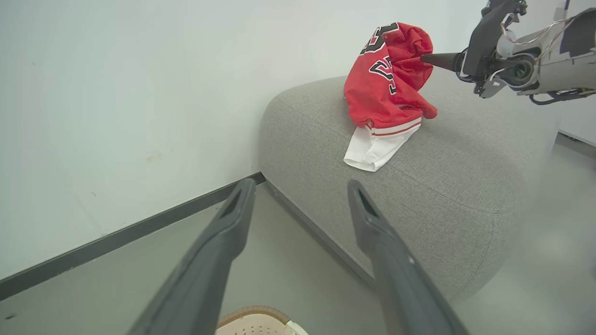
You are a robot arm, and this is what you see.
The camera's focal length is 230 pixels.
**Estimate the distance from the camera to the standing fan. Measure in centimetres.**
no standing fan in view

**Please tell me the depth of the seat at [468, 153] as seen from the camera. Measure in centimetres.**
38.6 centimeters

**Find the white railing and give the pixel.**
no white railing in view

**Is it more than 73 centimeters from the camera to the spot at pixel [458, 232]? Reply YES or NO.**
NO

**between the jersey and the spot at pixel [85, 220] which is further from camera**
the spot at pixel [85, 220]

